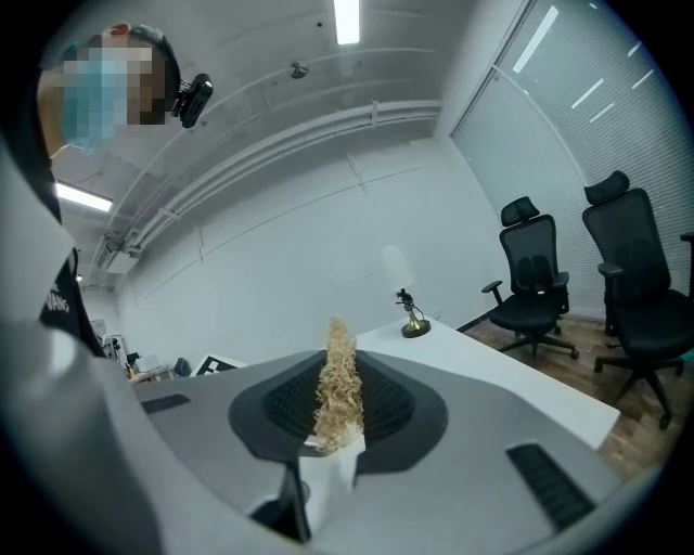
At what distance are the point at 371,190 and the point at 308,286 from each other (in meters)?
1.415

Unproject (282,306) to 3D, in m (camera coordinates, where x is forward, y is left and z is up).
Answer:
(1.864, 0.759, -0.400)

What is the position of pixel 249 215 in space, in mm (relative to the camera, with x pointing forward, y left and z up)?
(1961, 1297, 781)

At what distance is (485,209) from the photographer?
1658 millimetres

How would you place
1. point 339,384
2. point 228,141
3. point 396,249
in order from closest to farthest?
point 339,384 → point 396,249 → point 228,141

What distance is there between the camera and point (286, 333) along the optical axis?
184.5 cm

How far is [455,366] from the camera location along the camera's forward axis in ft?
1.143

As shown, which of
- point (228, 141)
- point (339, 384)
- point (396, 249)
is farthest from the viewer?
point (228, 141)

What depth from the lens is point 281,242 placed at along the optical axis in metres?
1.910

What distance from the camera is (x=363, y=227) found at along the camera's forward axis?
187.8 cm

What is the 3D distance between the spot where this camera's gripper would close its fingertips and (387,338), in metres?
0.694

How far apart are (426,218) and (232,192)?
273.7 centimetres

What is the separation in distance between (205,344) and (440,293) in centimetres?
335.7

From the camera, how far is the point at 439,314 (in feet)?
5.876

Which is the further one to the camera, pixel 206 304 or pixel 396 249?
pixel 206 304

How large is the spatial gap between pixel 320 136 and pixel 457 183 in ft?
6.180

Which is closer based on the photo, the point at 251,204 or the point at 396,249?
the point at 396,249

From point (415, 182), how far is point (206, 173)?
2604 mm

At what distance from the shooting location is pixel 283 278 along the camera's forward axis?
1881mm

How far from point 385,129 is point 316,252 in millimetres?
2159

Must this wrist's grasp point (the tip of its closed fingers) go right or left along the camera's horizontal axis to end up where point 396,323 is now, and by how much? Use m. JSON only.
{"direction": "right", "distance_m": 0.288}

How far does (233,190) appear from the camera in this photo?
6.570ft

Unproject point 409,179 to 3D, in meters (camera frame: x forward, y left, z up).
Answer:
(1.891, -0.830, 1.224)

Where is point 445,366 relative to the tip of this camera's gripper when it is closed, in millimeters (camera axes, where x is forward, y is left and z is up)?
(264, -278, -204)

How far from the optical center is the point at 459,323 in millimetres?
1780

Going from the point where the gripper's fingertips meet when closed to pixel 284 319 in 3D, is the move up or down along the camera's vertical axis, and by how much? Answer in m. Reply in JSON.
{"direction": "down", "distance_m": 0.505}
